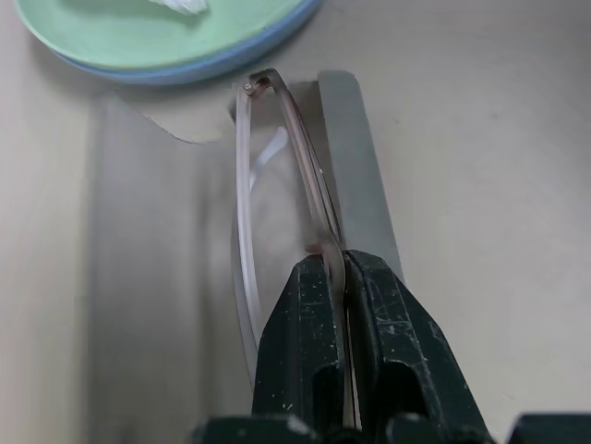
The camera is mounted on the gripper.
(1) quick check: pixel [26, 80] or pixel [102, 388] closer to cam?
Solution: pixel [102, 388]
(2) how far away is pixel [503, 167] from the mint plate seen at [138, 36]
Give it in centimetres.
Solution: approx. 17.9 cm
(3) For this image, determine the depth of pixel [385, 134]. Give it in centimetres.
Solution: approx. 15.6 cm
